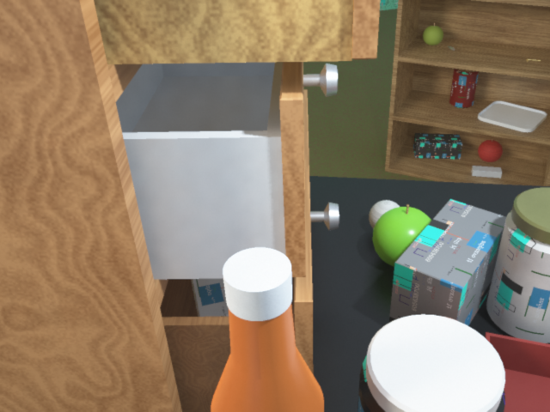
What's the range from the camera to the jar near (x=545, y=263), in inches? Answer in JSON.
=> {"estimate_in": 17.4}
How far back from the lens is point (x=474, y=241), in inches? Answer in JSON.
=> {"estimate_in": 19.3}
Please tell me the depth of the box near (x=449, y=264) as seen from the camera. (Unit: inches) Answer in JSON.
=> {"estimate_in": 18.3}
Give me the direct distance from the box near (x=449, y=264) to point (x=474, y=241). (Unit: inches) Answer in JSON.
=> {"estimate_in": 1.7}
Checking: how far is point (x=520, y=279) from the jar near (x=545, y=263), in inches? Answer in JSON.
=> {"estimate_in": 1.2}
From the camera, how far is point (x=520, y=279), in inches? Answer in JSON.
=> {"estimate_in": 18.3}
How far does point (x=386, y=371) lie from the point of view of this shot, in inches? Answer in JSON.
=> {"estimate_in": 12.1}
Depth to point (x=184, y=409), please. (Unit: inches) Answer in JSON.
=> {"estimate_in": 16.8}
